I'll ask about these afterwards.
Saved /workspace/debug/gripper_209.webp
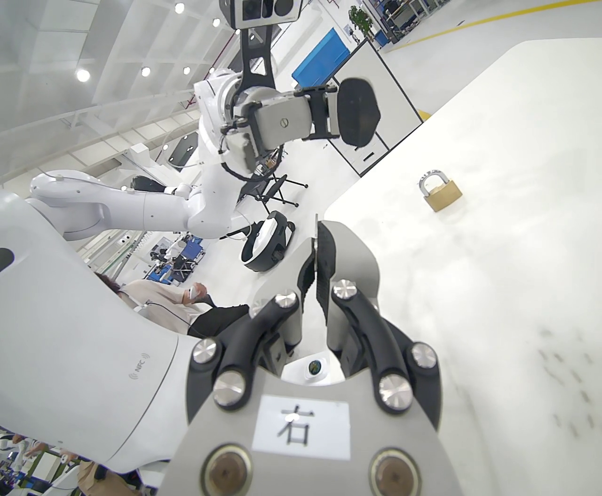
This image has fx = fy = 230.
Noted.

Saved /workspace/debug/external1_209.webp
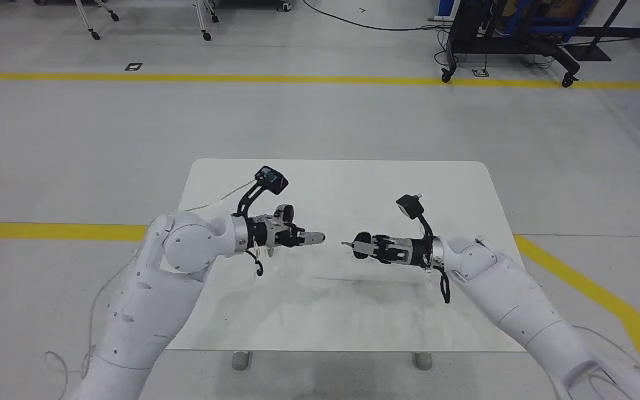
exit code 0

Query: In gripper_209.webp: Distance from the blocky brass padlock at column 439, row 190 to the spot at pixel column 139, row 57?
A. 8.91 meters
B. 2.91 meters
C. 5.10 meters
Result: C
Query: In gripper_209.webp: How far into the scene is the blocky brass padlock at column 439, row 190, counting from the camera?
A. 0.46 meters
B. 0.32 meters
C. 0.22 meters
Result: B
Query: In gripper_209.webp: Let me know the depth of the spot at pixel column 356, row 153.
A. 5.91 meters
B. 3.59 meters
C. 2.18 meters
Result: C
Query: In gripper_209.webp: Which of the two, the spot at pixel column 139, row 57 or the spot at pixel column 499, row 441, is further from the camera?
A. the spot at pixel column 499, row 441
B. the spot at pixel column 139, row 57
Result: B
